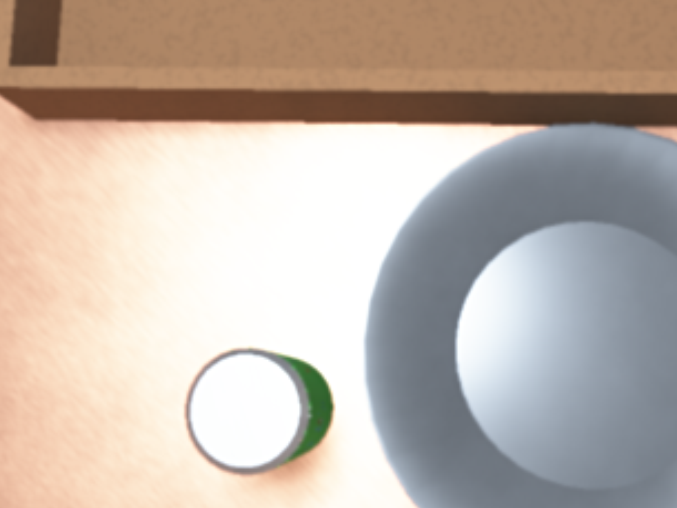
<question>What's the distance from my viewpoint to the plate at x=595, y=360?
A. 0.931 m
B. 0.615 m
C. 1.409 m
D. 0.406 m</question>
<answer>B. 0.615 m</answer>
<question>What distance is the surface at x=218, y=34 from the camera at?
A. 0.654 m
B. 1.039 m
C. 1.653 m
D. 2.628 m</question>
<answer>A. 0.654 m</answer>
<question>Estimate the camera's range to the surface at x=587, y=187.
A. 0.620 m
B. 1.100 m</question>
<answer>A. 0.620 m</answer>
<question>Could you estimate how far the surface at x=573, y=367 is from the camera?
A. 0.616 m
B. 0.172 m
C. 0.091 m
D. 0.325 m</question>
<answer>A. 0.616 m</answer>
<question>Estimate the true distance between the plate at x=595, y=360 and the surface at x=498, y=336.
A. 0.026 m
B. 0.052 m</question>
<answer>B. 0.052 m</answer>
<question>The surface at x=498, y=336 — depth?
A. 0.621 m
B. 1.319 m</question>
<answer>A. 0.621 m</answer>
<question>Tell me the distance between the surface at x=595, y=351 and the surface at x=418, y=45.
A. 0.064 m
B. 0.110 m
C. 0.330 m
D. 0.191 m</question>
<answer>D. 0.191 m</answer>
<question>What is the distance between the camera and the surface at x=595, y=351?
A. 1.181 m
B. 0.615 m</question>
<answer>B. 0.615 m</answer>
